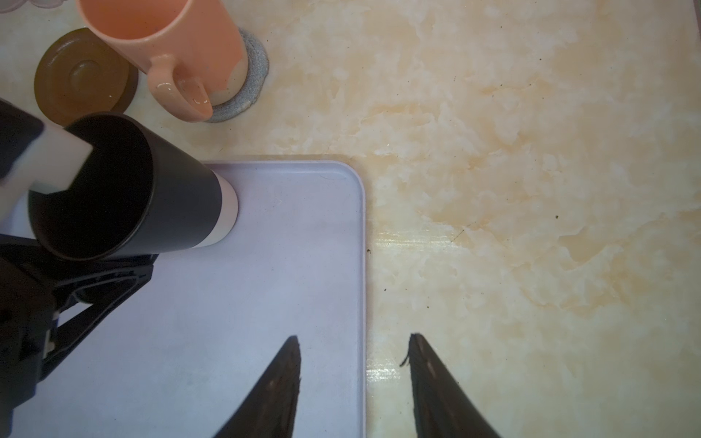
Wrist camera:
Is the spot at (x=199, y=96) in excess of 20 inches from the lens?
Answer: Nope
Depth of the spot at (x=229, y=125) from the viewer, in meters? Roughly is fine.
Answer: 0.27
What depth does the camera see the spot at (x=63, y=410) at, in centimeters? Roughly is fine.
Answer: 24
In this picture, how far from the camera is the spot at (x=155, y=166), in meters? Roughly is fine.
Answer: 0.15
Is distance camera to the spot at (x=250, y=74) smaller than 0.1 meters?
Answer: Nope
